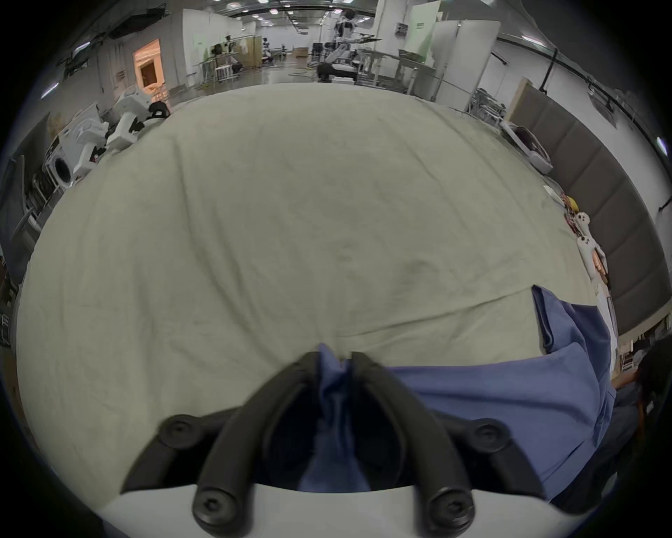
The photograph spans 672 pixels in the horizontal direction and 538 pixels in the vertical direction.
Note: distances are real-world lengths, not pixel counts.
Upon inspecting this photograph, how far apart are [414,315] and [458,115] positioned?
0.802 meters

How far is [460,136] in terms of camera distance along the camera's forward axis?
0.333 meters

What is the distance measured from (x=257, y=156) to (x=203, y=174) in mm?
63

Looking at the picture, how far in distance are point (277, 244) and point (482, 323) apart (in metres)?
0.167

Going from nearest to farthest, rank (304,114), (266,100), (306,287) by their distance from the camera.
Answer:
(306,287) < (304,114) < (266,100)

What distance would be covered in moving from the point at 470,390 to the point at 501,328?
0.192ft

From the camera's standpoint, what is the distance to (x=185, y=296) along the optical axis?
0.106 meters

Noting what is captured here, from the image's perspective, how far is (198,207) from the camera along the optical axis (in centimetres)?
14.4

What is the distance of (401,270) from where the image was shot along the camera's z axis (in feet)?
0.441

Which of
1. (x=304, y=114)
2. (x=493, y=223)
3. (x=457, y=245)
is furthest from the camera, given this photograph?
(x=304, y=114)

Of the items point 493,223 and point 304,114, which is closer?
point 493,223

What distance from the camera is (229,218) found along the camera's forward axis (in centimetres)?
14.0

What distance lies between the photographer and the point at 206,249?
0.409 feet

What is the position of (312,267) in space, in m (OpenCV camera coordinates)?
(-0.015, -0.002, 0.127)

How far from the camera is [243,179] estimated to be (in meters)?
0.165

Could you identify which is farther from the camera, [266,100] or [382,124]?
[266,100]

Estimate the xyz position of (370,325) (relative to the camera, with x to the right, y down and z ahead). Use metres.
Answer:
(0.021, 0.034, 0.115)

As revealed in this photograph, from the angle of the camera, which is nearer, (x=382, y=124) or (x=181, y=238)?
(x=181, y=238)

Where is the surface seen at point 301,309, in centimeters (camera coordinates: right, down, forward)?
(-2.0, 2.3, 11.4)

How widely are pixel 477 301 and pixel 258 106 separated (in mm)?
480

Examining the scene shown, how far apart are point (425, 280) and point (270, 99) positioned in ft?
1.587

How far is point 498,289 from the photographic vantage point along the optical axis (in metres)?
0.140

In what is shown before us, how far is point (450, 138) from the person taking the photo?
0.307 meters
